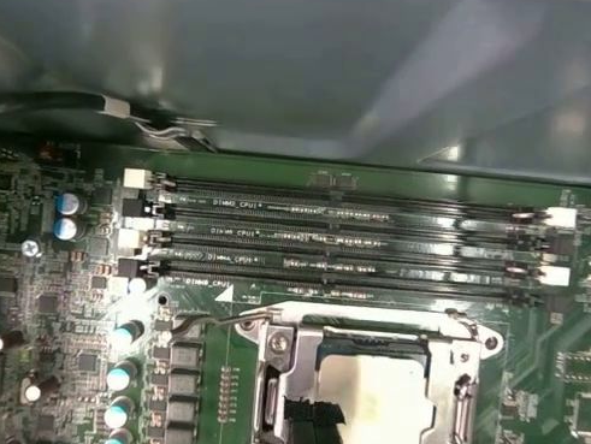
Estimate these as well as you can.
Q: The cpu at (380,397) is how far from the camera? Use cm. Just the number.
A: 17.6
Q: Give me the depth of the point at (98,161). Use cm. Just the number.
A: 17.7
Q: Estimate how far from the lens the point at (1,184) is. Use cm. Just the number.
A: 17.5
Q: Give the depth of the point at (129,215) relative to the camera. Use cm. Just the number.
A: 16.1
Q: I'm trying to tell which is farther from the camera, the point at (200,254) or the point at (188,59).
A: point at (200,254)
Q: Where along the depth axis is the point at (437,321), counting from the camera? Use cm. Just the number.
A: 18.2
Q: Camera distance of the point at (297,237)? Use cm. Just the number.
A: 18.0
